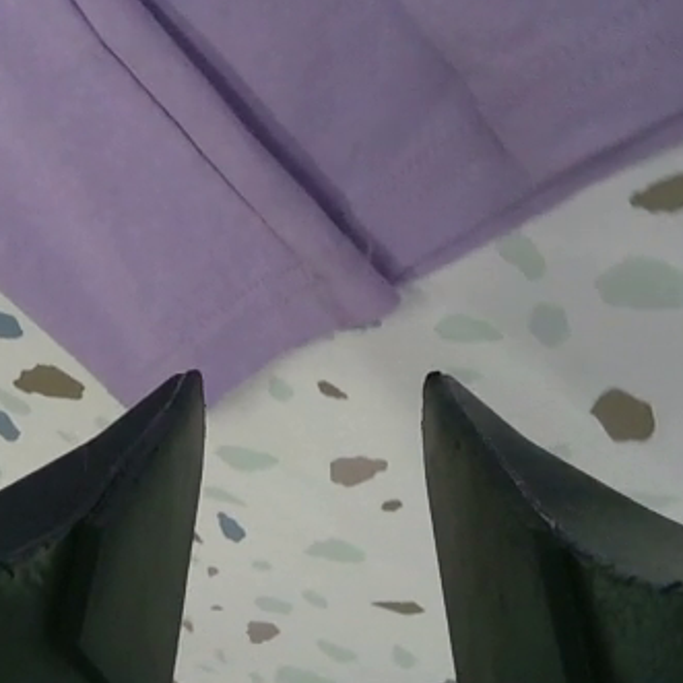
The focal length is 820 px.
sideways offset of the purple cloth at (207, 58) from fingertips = left 1 in
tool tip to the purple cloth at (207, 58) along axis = 3 in
